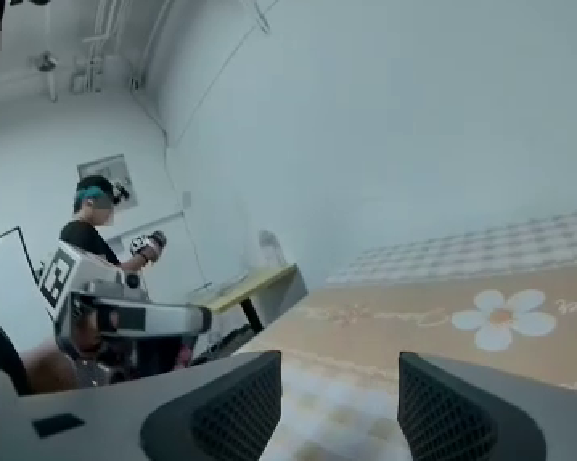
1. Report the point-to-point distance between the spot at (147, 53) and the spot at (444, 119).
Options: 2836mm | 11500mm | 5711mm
2836mm
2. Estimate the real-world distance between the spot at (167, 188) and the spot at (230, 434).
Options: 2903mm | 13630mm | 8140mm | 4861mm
2903mm
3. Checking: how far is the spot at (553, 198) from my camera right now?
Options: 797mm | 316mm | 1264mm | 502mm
502mm
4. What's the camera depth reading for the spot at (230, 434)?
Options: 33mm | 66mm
66mm
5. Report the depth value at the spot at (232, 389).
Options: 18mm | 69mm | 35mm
69mm
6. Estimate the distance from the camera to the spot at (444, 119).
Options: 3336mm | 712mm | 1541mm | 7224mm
712mm
